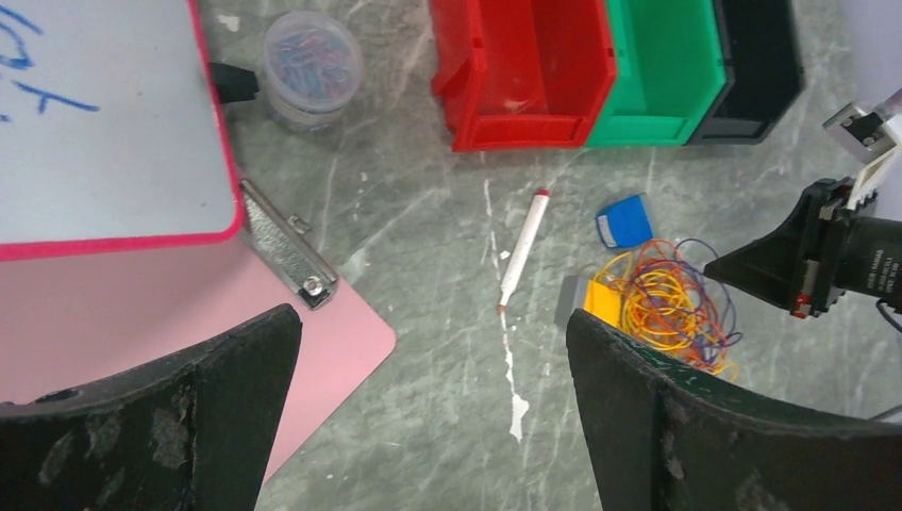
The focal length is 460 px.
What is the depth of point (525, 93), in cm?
40.1
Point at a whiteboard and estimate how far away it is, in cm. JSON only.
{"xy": [117, 167], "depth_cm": 20.5}
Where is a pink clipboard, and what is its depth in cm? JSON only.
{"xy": [101, 311], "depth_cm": 26.8}
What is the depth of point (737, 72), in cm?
49.1
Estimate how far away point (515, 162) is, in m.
0.393
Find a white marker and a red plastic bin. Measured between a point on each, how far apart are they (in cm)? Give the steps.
White marker: pixel (539, 199), depth: about 38.7 cm
Red plastic bin: pixel (524, 79), depth: about 40.3 cm
Gap across the image: about 10.8 cm
Depth gap = 40.3 - 38.7 = 1.6 cm
Distance = sqrt(gap across the image^2 + depth gap^2) = sqrt(10.8^2 + 1.6^2) = 10.9 cm
